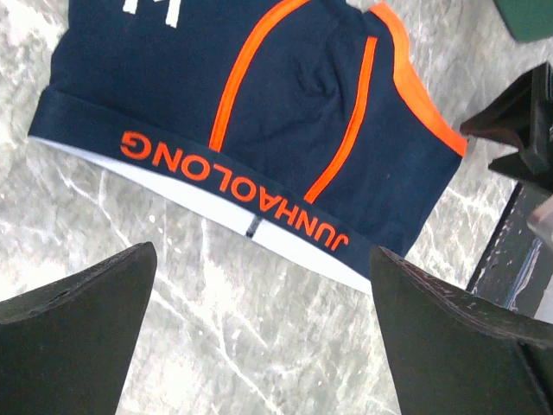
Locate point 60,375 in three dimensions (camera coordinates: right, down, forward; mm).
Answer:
(-50, 39, 85)

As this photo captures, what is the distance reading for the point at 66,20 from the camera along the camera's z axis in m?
0.236

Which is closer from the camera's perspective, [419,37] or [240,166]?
[240,166]

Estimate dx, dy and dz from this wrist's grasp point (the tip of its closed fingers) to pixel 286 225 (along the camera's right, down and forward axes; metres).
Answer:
(0.014, -0.004, 0.152)

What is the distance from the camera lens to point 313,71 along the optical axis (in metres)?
0.302

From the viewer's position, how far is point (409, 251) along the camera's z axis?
371 mm

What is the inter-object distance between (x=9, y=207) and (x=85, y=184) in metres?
0.045

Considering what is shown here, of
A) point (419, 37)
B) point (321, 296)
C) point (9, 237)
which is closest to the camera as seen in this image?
point (9, 237)

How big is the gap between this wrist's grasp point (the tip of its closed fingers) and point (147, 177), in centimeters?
14.6

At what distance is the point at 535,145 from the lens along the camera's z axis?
0.246 metres

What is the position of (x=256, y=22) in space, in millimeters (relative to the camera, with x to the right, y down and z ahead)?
(-15, -139, 279)

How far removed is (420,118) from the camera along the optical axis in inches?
13.94

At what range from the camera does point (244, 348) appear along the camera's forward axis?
30.3 cm

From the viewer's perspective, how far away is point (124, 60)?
0.246 m

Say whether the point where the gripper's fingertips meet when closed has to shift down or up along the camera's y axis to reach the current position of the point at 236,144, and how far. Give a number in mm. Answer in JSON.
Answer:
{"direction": "up", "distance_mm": 65}

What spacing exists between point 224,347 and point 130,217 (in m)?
0.126

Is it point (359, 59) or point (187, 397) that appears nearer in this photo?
point (187, 397)

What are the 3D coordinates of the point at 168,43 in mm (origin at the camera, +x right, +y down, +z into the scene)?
(-74, -113, 256)

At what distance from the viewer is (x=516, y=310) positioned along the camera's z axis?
433 mm

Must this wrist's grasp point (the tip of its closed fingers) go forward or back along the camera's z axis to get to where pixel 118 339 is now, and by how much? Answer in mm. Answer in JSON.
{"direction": "back", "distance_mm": 33}

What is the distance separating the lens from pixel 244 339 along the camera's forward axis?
30.2 centimetres

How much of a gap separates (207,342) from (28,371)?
0.227m

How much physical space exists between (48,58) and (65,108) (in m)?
0.034

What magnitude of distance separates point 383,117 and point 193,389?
0.278m

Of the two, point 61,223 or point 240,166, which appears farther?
point 240,166

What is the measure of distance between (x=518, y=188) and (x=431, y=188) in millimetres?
148

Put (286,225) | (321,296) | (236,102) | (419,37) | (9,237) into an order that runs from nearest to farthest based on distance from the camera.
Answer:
(9,237) < (236,102) < (286,225) < (321,296) < (419,37)
